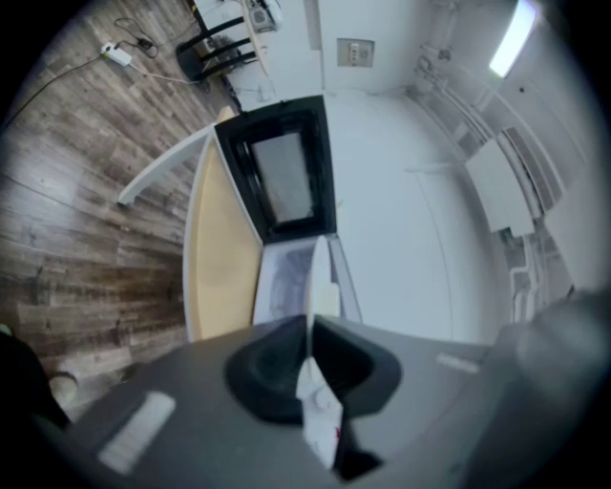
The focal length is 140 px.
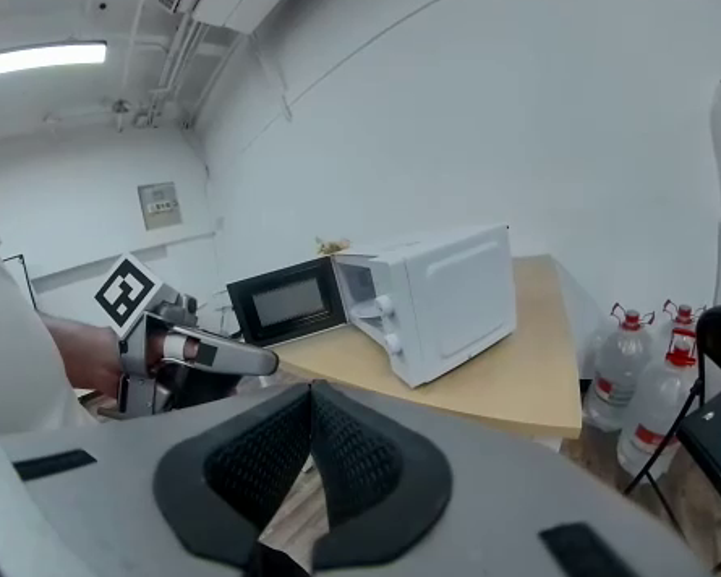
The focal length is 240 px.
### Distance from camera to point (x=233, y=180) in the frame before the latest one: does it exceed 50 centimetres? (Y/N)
N.

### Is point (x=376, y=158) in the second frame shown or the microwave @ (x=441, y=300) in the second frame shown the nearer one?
The microwave @ (x=441, y=300) in the second frame shown.

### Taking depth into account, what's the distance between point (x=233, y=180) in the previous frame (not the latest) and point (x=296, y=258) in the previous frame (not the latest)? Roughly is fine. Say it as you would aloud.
Twenty-eight centimetres.

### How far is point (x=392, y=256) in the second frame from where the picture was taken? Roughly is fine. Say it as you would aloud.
Forty-one centimetres.

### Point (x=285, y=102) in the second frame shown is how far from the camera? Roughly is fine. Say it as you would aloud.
One hundred fifty-three centimetres.

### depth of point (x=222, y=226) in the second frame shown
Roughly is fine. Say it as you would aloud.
Two hundred fifty-nine centimetres.

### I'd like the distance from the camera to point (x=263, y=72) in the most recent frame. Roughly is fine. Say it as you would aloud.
One hundred fifty-two centimetres.

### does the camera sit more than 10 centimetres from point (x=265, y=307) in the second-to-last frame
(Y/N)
Y.

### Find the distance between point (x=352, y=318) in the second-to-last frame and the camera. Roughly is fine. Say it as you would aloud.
Twenty-six centimetres.

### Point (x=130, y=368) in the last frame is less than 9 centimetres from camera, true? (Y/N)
N.

